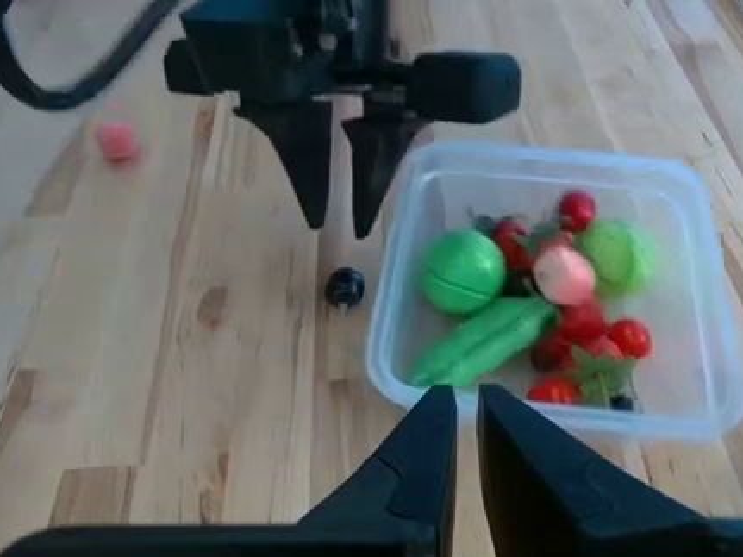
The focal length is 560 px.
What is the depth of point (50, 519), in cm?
30.9
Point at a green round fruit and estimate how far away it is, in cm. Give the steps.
Position in the image: (462, 264)
Endpoints: (463, 231), (463, 314)
Apparent span = 314 − 231 = 83 px
Actual span ≈ 5.3 cm
Depth = focal length × actual span ÷ apparent span = 560 × 5.3 ÷ 83 = 35.8 cm
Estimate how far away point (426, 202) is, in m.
0.397
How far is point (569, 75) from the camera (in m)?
0.537
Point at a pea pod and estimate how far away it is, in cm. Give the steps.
Position in the image: (504, 328)
Endpoints: (418, 386), (547, 300)
Apparent span = √((547 − 418)² + (386 − 300)²) = 155 px
Actual span ≈ 9.7 cm
Depth = focal length × actual span ÷ apparent span = 560 × 9.7 ÷ 155 = 35.0 cm
